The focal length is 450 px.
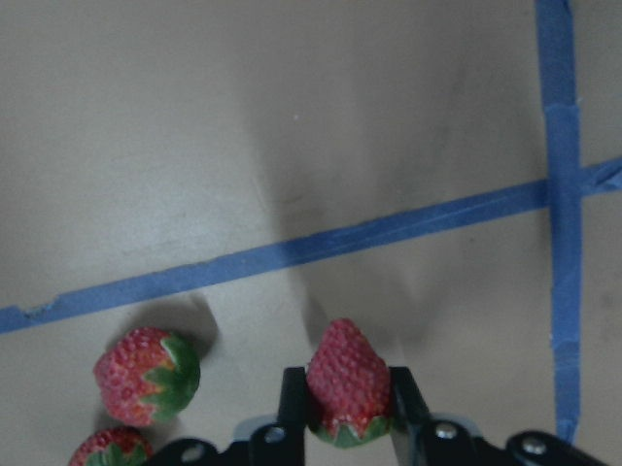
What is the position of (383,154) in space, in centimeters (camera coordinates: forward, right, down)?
(13.8, 2.2, -2.5)

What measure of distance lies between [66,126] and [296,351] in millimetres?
107

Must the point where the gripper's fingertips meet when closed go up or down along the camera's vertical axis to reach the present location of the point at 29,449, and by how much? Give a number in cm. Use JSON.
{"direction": "down", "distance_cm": 3.3}

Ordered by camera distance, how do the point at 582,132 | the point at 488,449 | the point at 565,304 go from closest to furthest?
1. the point at 488,449
2. the point at 582,132
3. the point at 565,304

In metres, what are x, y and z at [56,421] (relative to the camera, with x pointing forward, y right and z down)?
(0.182, -0.104, 0.076)

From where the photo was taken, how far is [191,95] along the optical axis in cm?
13.1

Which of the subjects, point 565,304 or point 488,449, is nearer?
point 488,449

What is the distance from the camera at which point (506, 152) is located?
138mm

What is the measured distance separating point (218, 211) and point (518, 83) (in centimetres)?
9.8

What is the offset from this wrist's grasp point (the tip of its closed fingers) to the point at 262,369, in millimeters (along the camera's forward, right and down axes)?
(11, -31, -7)

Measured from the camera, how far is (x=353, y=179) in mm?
141

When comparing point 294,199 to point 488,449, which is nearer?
point 488,449

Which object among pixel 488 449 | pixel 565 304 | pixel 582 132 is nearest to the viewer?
pixel 488 449

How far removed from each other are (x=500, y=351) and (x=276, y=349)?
83 mm

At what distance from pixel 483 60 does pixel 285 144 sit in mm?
61

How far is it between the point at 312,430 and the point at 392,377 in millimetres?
31

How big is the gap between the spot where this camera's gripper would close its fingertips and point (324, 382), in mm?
28

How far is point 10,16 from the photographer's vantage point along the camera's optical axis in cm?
12.2

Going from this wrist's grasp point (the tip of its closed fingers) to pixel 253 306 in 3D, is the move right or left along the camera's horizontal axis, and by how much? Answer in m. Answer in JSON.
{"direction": "left", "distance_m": 0.033}

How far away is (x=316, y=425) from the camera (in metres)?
0.14

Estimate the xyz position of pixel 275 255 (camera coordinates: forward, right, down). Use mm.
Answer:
(152, -12, 7)

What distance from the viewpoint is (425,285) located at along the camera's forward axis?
0.16 metres

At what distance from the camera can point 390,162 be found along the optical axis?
139 mm

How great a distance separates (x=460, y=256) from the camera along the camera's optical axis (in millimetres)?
152

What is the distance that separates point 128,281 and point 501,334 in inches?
5.31

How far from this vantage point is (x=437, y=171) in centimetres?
14.0
